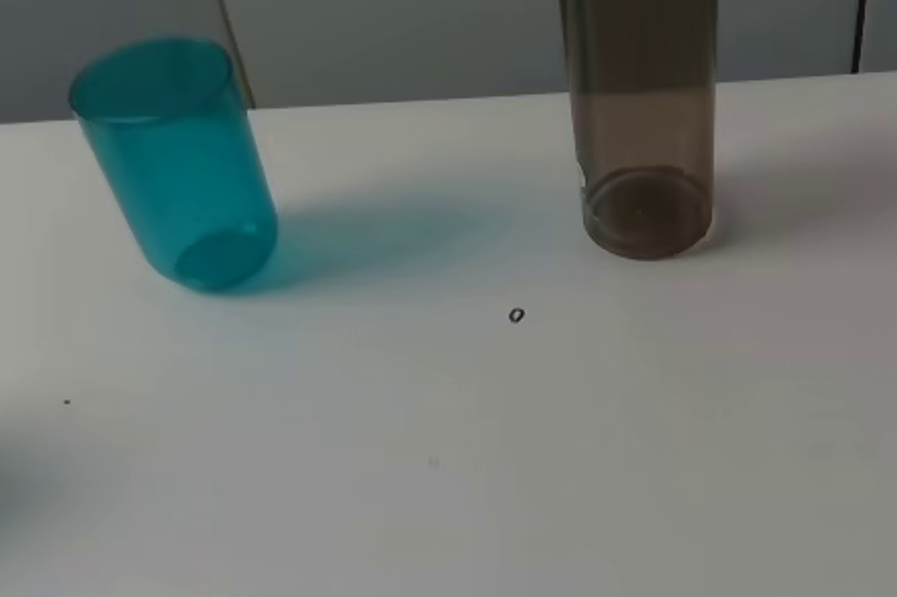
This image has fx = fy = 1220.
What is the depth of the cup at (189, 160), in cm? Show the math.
True size ≈ 6.2 cm
Edges: (117, 196), (250, 131)
Size in the image = √((250 − 117)² + (196 − 131)²) = 148 px
Distance from the camera = focal length × true size ÷ size in the image = 1220 × 6.2 ÷ 148 = 51.1 cm
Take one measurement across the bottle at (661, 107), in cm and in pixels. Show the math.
True size ≈ 5.8 cm
Edges: (572, 107), (712, 107)
Size in the image = 712 − 572 = 140 px
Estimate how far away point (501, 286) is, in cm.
55.1
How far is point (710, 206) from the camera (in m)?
0.56
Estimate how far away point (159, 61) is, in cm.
52.6
